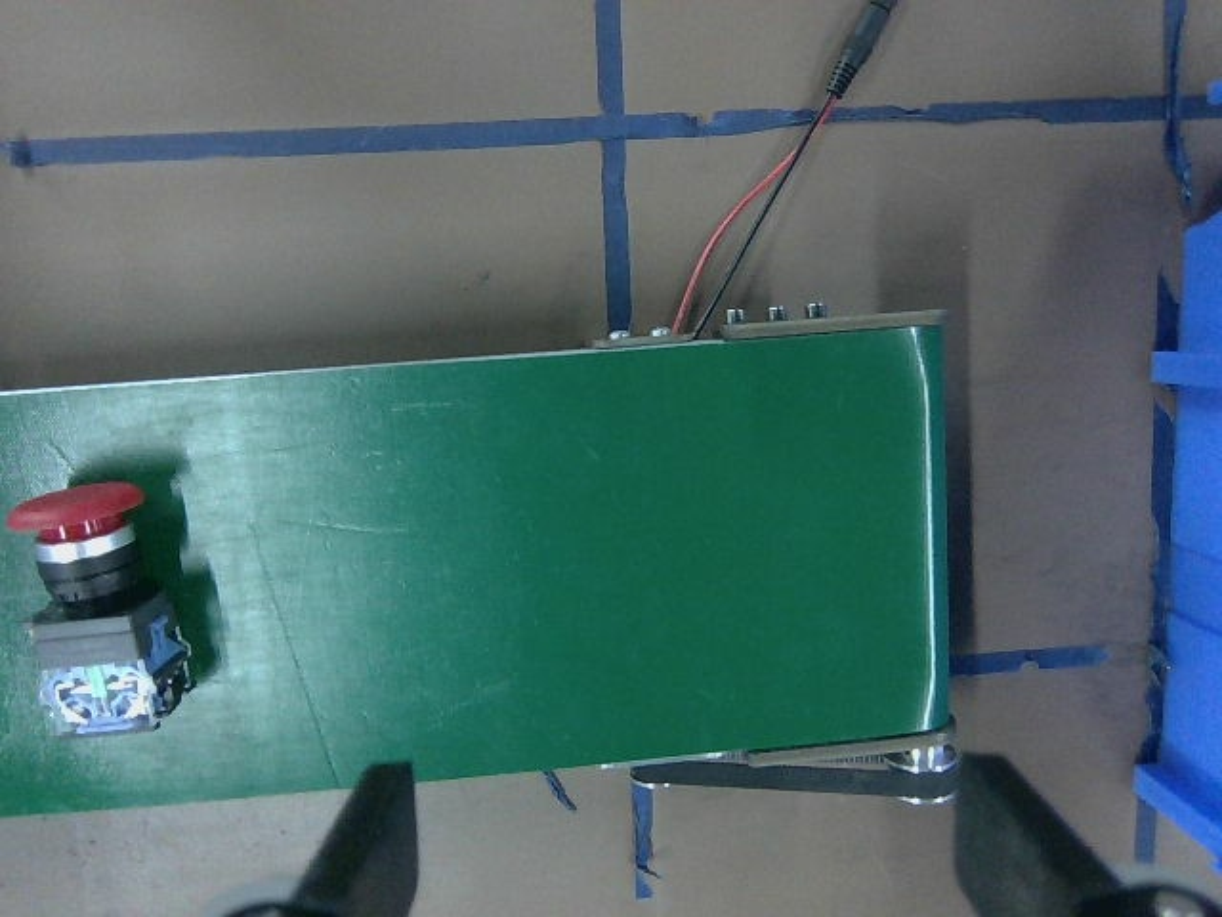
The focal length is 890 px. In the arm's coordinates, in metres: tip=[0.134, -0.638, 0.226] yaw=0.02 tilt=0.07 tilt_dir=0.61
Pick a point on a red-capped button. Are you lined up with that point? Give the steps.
Red-capped button: at (73, 514)
Spot straight below the gripper: (625, 587)
Error right in the image ≈ -0.178 m
Error up in the image ≈ 0.035 m
Image right, in the arm's axes = (cos(yaw), sin(yaw)) = (cos(0.02), sin(0.02)) = (1.000, 0.020)
Image up, in the arm's axes = (-sin(yaw), cos(yaw)) = (-0.020, 1.000)
Move = error right · image right + error up · image up = -0.178 · (1.000, 0.020) + 0.035 · (-0.020, 1.000) = (-0.179, 0.031) m
Target = tip + move = (0.134, -0.638) + (-0.179, 0.031) = (-0.045, -0.607) m
Distance to move = √((-0.179)² + 0.031²) = 0.182 m
Lined up (within 0.02 m)? 0.182 ≥ 0.02, so no
